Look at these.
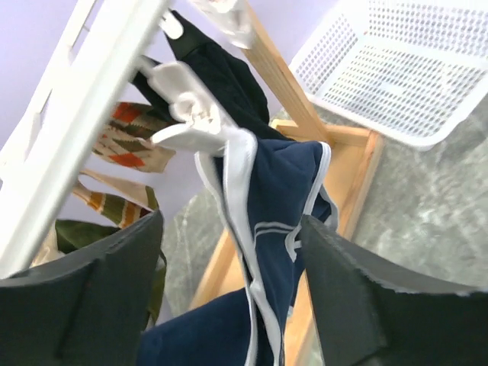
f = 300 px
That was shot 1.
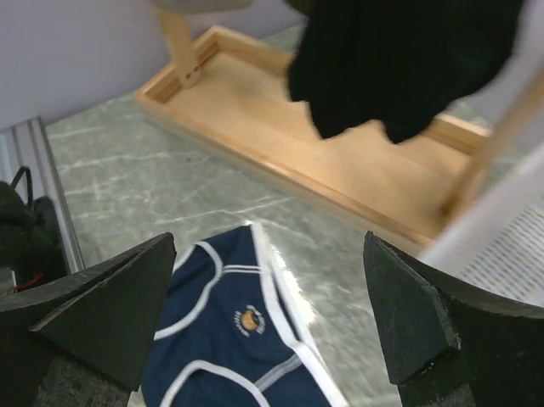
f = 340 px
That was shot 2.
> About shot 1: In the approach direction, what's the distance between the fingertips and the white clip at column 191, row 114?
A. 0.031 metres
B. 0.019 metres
B. 0.019 metres
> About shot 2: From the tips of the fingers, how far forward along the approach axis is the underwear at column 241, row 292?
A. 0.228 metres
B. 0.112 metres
B. 0.112 metres
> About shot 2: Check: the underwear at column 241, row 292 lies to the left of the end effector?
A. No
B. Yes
B. Yes
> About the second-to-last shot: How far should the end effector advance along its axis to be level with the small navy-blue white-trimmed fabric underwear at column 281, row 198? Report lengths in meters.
0.017 metres.
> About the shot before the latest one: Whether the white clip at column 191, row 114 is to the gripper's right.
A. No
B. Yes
A. No
